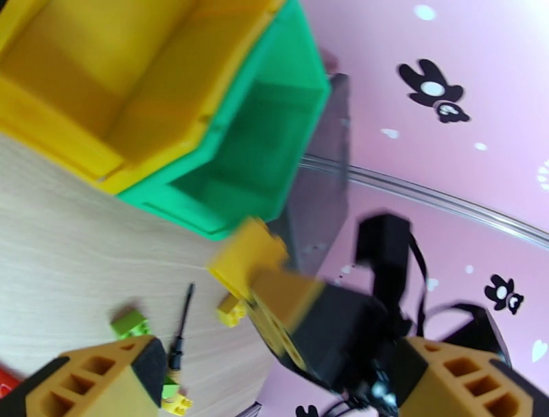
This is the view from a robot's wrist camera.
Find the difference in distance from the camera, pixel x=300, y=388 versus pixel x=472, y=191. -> About 0.121 meters.
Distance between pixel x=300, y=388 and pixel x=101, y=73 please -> About 0.821 meters.
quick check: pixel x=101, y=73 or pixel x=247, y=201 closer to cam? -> Pixel x=101, y=73.
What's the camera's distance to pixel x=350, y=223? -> About 0.767 meters.
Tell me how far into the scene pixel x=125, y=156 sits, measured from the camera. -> About 0.145 meters.
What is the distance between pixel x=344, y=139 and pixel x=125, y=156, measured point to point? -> About 0.335 meters.
